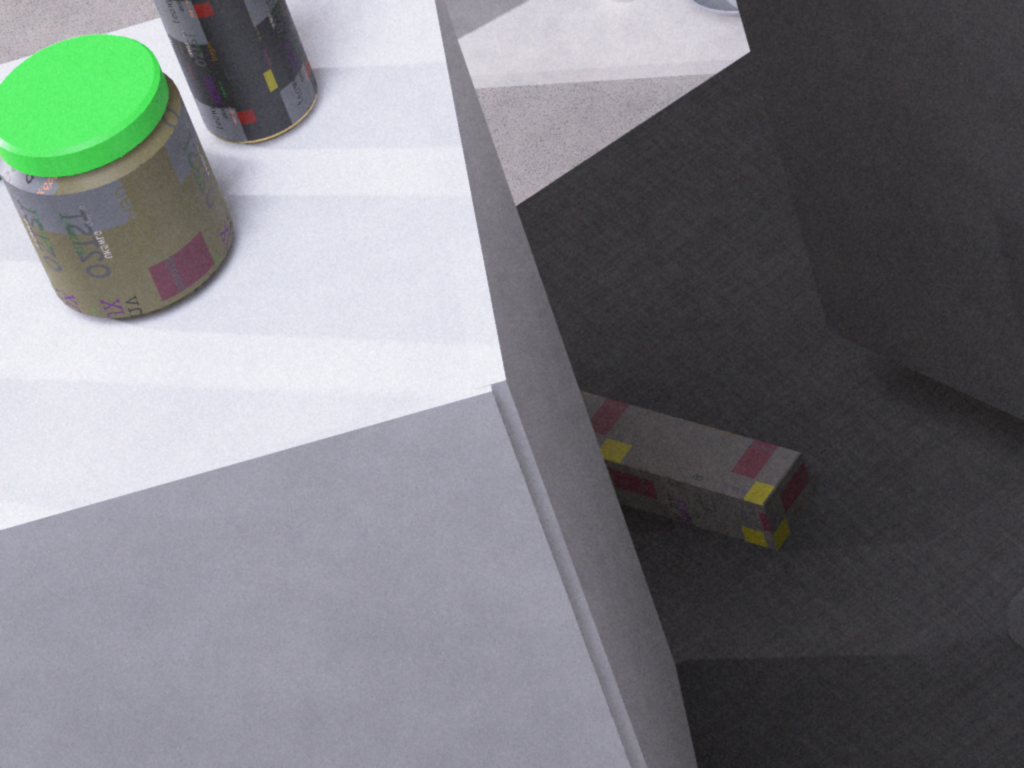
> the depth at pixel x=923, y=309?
2.08 meters
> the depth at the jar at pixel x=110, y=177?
1.59 meters
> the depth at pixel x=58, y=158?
1.59 meters
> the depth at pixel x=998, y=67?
1.87 meters
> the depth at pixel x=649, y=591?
2.09 meters
